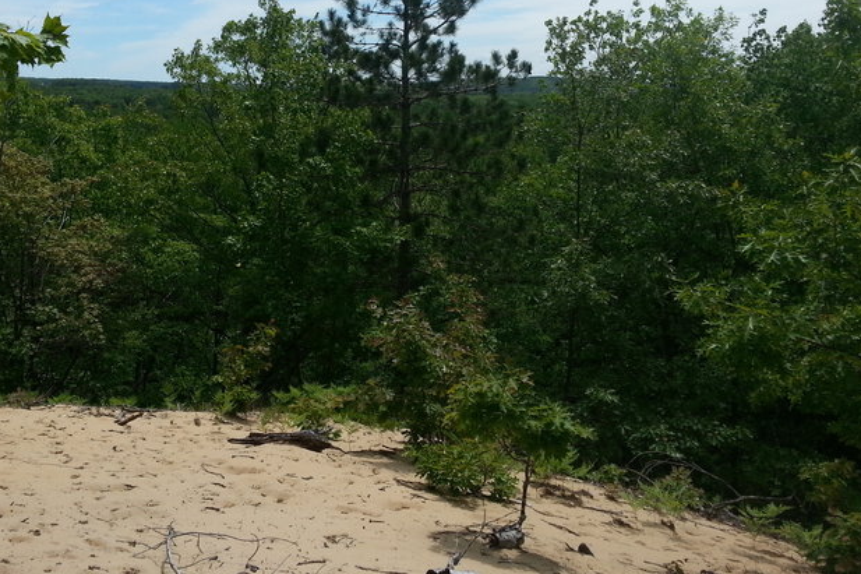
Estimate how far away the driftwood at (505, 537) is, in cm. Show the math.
Edge pixels: (485, 537), (525, 537)
Physical size ≈ 26.9 cm
Size in pixels = 525 - 485 = 40 px
Focal length ≈ 820 px
Distance = focal length × physical size / size in pixels = 820 × 26.9 / 40 = 551.5 cm
